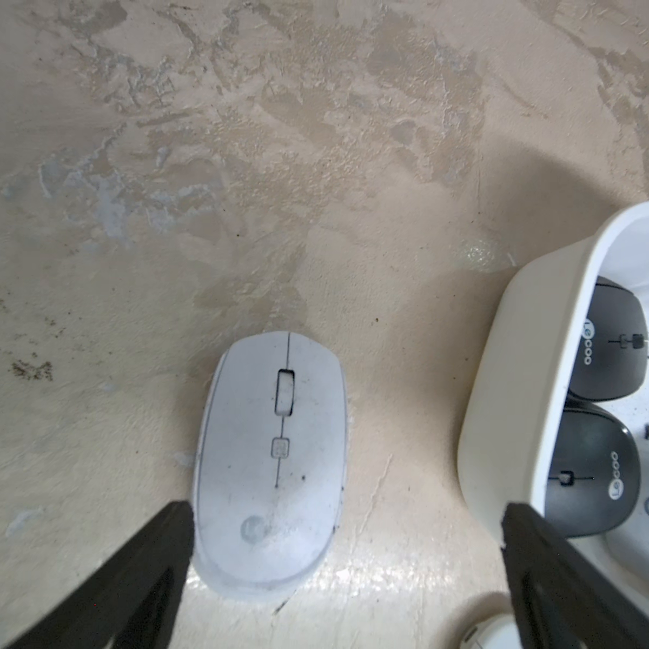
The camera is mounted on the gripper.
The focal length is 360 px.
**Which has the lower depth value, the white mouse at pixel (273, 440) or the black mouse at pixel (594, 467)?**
the white mouse

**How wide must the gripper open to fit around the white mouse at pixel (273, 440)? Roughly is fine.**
5 cm

